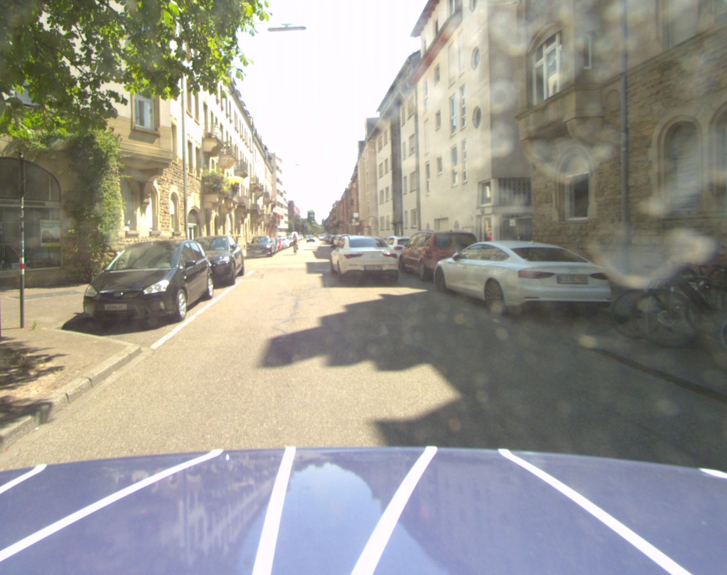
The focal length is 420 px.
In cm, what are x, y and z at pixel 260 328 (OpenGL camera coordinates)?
(-195, -75, -757)

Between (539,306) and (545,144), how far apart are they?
29.9 ft

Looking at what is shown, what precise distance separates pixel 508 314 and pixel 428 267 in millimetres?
5226

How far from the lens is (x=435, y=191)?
26.9m

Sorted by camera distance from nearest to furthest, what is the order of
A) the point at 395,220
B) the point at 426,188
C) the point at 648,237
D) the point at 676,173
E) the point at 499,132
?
the point at 676,173
the point at 648,237
the point at 499,132
the point at 426,188
the point at 395,220

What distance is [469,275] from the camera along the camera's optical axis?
31.4ft

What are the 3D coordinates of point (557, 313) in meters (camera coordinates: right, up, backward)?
(3.12, -0.38, -7.75)

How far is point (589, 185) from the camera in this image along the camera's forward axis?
13.1 metres

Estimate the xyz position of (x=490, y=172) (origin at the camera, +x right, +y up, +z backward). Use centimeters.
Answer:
(535, 509, -1907)

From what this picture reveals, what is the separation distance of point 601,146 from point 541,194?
10.7ft

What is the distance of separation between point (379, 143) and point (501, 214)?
28750 mm

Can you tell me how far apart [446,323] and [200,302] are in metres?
6.10

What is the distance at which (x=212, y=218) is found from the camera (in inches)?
1119

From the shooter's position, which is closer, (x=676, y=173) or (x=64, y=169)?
(x=676, y=173)

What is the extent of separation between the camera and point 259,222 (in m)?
55.7

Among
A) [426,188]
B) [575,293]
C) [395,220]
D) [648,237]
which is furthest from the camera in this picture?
[395,220]

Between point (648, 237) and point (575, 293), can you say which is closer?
point (575, 293)

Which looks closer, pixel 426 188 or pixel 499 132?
pixel 499 132

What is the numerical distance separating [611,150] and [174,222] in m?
18.7

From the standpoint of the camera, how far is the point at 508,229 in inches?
736

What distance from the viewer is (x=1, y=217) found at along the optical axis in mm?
10542

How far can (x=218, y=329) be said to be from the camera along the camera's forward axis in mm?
7506

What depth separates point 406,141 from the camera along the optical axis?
3324cm
